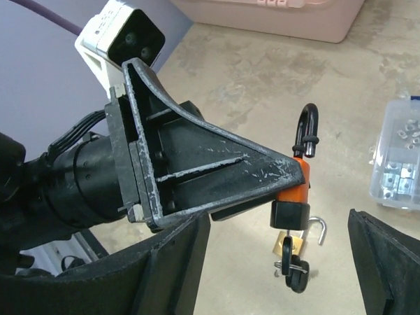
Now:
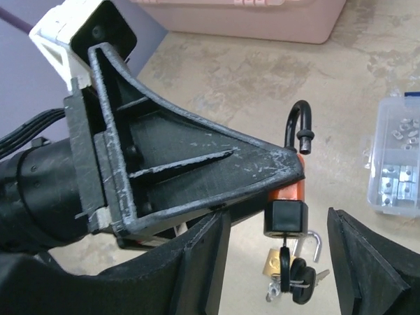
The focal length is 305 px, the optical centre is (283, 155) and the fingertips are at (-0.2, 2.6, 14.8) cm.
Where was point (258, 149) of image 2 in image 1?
[265, 157]
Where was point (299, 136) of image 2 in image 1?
[305, 141]
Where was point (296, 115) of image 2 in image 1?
[305, 118]
